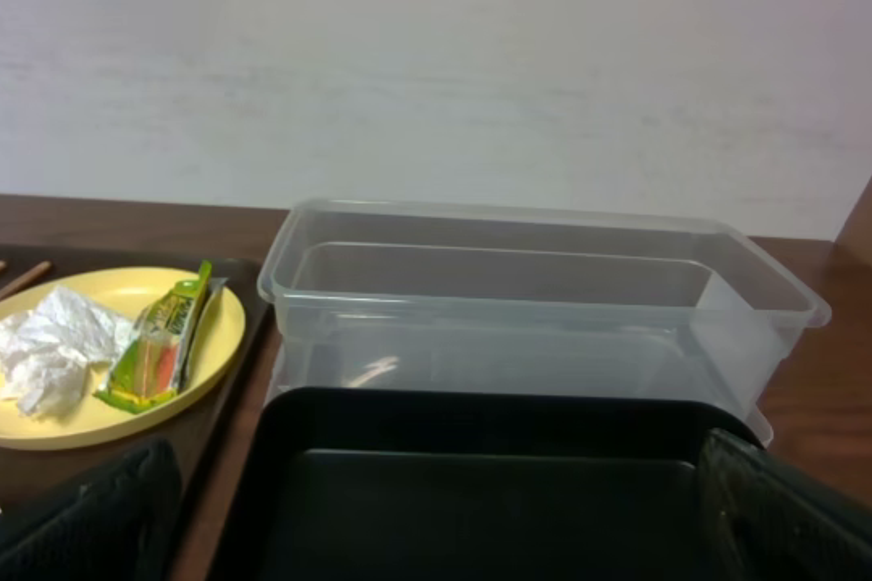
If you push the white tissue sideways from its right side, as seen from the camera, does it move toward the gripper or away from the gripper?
away from the gripper
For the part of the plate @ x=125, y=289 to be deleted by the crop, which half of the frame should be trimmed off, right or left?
left
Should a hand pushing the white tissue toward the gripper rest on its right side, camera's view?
no
